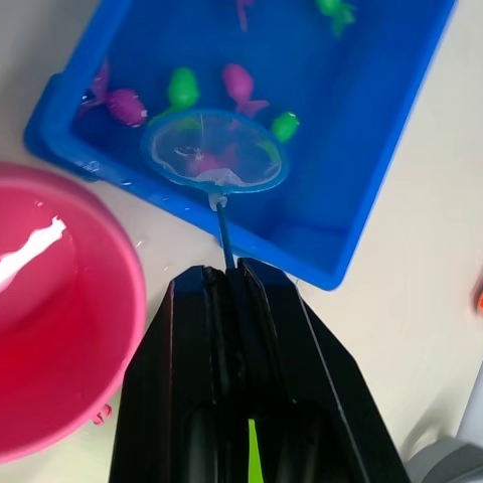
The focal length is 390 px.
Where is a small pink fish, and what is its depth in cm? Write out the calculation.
Position in the image: (237, 81)
Endpoints: (225, 66), (256, 113)
Apparent span = √((256 - 225)² + (113 - 66)²) = 56 px
Physical span ≈ 3.7 cm
Depth = focal length × physical span / apparent span = 390 × 3.7 / 56 = 25.8 cm
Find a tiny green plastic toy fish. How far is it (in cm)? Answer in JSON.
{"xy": [182, 90], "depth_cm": 22.0}
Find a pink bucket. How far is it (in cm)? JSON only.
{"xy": [12, 291], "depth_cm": 20.5}
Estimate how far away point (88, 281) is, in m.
0.206
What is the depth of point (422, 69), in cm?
25.1
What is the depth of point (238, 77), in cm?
24.5
